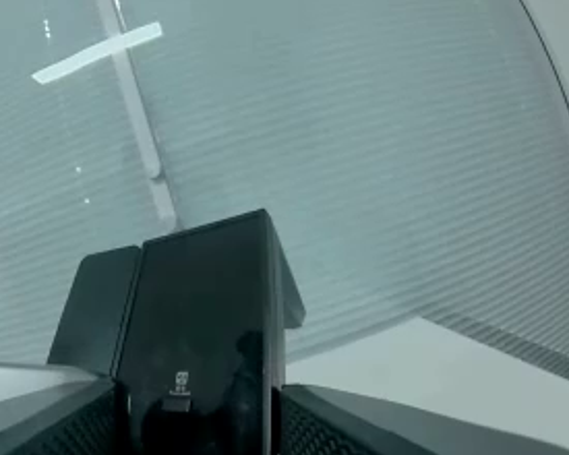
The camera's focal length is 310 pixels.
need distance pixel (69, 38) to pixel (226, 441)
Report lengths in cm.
Approximately 77.1 centimeters.
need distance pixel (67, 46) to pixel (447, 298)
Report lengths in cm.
Approximately 97.8 centimeters.
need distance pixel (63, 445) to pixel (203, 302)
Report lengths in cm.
Approximately 7.2 centimeters.
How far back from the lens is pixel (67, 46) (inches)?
Estimated at 19.9 inches.
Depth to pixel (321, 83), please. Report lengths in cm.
Depth: 61.0 centimeters.
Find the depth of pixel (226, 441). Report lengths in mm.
97 millimeters or so.
